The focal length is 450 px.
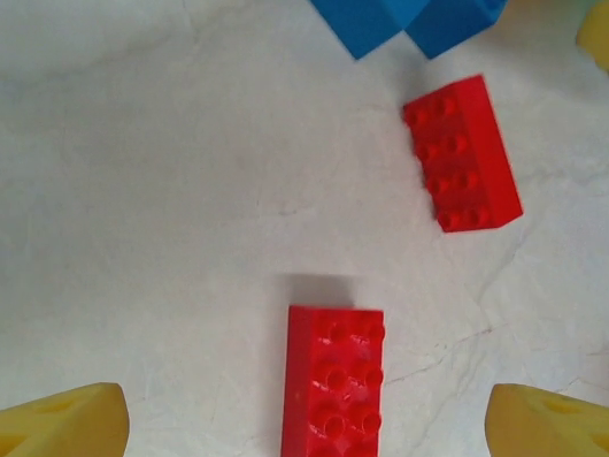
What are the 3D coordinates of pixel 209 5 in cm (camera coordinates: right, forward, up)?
(-3.5, 16.9, 8.3)

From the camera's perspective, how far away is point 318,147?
0.187m

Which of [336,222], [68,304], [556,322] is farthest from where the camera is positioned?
[556,322]

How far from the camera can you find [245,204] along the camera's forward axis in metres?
0.169

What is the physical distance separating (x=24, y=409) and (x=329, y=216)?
5.11 inches

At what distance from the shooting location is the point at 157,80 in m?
0.157

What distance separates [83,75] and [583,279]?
0.282 meters

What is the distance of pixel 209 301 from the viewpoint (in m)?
0.160

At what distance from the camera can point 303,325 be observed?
16.3 cm

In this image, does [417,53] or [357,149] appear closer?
[357,149]

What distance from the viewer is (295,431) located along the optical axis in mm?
160

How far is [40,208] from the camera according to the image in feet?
0.449

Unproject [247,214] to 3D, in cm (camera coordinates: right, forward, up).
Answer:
(-2.1, 16.9, 0.5)

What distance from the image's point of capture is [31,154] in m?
0.137

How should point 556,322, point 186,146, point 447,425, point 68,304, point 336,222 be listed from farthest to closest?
point 556,322 > point 447,425 > point 336,222 > point 186,146 > point 68,304

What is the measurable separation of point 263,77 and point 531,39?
0.179 m

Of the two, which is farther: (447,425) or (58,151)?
(447,425)

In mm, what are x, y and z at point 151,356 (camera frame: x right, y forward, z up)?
(-51, 149, -43)

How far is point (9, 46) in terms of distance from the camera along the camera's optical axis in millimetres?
137

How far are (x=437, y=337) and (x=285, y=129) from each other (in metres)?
0.118

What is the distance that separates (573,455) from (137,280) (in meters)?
0.128

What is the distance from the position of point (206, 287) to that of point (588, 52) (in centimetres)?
15.7

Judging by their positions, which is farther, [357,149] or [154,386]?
[357,149]
